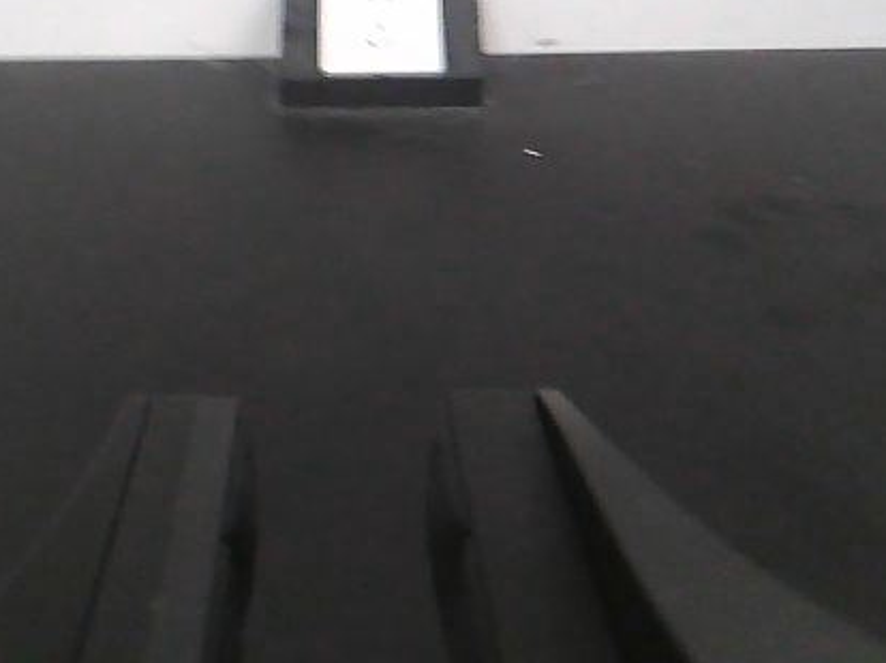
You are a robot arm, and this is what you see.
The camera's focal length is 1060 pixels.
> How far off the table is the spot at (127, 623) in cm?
28.5
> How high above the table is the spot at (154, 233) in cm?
0.0
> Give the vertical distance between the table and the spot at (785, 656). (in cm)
29.0
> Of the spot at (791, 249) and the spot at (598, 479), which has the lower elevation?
spot at (791, 249)
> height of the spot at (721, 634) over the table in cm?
29.0
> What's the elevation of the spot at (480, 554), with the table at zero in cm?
28.0
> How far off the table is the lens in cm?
35.5
